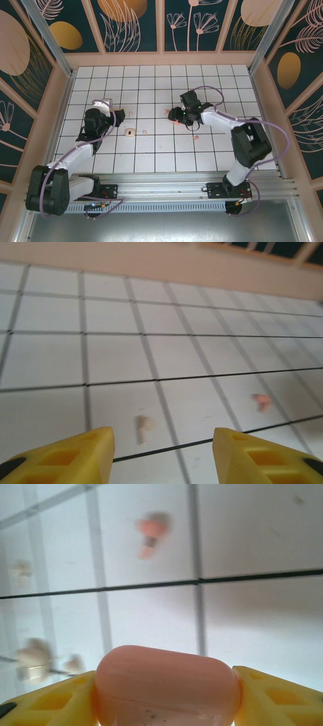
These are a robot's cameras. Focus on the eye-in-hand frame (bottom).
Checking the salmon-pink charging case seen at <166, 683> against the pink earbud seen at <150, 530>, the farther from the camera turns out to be the pink earbud.
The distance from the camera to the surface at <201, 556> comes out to 0.146 metres.
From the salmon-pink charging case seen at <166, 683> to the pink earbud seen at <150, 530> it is 0.128 metres.
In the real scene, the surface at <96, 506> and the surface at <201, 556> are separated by 0.118 metres, point to point.
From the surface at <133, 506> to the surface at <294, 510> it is 0.118 metres.
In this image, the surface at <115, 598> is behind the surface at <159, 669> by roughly 0.118 metres.
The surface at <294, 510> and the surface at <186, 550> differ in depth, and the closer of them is the surface at <294, 510>.
